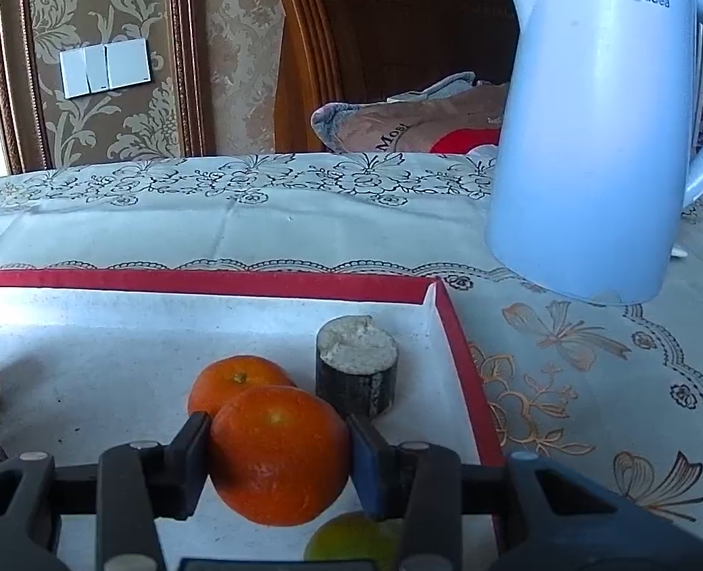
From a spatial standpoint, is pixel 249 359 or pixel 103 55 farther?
pixel 103 55

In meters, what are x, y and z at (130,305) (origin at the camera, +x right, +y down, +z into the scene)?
(-0.117, 0.010, 0.250)

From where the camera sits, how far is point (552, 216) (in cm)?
30.8

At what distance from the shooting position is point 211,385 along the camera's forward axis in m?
0.179

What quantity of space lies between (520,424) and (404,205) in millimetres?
252

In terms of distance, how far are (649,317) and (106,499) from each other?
1.084 feet

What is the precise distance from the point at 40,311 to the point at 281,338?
142mm

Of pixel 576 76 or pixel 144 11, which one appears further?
pixel 144 11

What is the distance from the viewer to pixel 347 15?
111.4cm

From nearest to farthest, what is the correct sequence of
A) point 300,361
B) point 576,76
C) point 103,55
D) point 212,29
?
1. point 300,361
2. point 576,76
3. point 103,55
4. point 212,29

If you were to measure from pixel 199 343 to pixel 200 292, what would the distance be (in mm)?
26

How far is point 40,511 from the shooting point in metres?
0.063

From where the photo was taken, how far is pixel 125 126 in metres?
0.866

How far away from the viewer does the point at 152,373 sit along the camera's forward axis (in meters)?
0.226

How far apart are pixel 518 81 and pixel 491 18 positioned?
5.429ft

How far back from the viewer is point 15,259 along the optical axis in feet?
1.075

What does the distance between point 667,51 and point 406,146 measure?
0.734m

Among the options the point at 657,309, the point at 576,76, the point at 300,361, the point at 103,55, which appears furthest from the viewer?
the point at 103,55

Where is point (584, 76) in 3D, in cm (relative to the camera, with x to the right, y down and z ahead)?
(14.6, -12.6, 26.7)

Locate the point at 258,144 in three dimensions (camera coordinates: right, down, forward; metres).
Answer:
(-0.221, -0.345, 1.185)

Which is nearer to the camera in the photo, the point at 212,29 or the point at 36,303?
the point at 36,303

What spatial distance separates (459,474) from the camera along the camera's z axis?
0.276 ft

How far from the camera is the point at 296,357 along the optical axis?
24.1 cm
